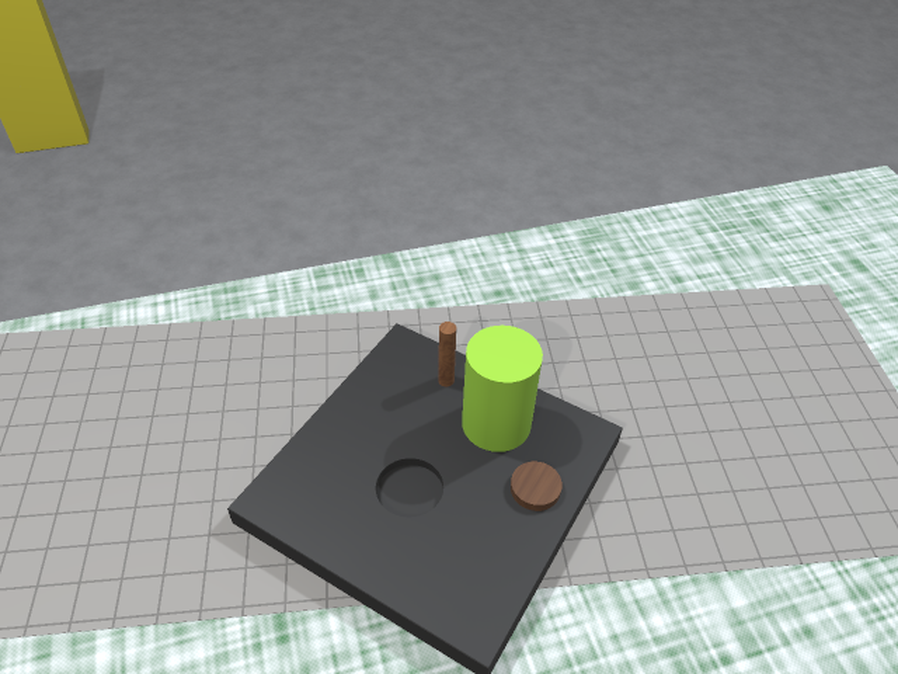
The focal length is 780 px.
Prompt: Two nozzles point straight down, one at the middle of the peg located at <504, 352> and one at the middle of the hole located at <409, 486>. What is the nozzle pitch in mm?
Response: 73 mm.

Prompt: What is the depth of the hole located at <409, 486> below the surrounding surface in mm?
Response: 7 mm.

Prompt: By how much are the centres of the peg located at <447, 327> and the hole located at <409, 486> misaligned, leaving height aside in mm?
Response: 86 mm.

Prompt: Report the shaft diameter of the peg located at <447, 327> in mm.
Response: 11 mm.

